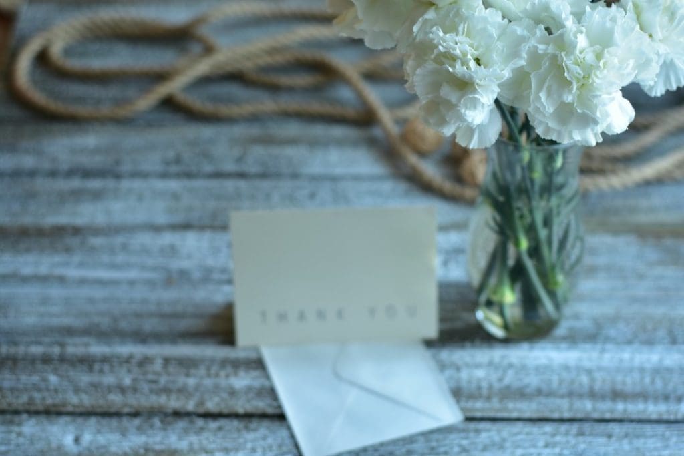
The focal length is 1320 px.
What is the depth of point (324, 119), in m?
1.154
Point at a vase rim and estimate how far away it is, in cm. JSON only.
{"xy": [539, 147], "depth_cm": 81.6}
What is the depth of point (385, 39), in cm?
76.7
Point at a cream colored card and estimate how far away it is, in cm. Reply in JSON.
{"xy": [335, 275], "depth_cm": 91.2}
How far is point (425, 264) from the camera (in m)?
0.905
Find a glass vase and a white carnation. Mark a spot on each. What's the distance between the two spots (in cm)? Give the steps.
Glass vase: pixel (525, 238), depth ~ 86.3 cm
White carnation: pixel (580, 77), depth ~ 71.9 cm
Difference across the image ~ 8.9 cm
Depth difference = 86.3 - 71.9 = 14.4 cm
Straight-line distance = sqrt(difference across the image**2 + depth difference**2) = sqrt(8.9**2 + 14.4**2) = 16.9 cm
